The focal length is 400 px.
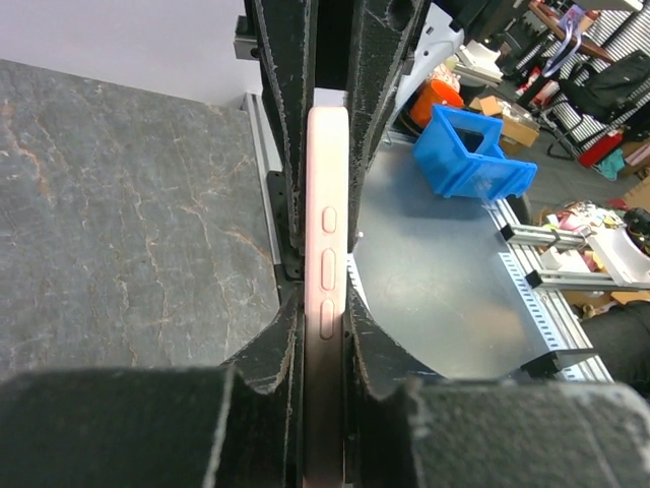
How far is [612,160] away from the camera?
365.2 cm

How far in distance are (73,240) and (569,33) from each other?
3.126 meters

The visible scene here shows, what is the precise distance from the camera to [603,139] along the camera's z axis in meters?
3.531

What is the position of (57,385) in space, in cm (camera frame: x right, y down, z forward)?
(-2.4, 1.2, 3.4)

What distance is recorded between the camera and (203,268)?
1.617 feet

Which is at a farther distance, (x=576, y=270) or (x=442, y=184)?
(x=576, y=270)

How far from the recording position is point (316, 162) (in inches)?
4.50

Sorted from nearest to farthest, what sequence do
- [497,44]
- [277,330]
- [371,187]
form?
[277,330] < [371,187] < [497,44]

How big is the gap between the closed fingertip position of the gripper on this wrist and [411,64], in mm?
110

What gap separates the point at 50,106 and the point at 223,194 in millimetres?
261

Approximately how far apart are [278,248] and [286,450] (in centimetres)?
49.8

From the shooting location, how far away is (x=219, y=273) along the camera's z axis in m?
0.498

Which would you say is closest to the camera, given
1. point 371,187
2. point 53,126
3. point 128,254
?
point 128,254

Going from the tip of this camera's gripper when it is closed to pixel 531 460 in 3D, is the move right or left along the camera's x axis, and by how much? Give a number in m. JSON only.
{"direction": "right", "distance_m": 0.017}

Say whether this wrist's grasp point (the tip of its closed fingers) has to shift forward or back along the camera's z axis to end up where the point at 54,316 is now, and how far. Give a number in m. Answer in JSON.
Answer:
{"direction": "forward", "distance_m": 0.242}

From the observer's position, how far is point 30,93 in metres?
0.540

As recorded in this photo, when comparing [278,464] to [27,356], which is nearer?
[278,464]

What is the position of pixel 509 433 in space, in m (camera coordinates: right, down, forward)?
(0.014, 0.015, 0.031)

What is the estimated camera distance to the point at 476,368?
0.578 meters

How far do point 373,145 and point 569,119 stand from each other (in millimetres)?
4317

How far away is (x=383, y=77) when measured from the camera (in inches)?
4.96

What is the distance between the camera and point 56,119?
533 mm

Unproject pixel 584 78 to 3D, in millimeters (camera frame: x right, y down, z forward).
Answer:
(2205, -1446, 3423)

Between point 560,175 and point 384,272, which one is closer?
point 384,272

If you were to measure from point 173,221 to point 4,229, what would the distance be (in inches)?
6.81

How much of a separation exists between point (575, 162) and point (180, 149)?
3896 mm

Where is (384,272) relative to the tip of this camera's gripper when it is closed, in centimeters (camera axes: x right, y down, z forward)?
(8.4, 2.4, 46.6)
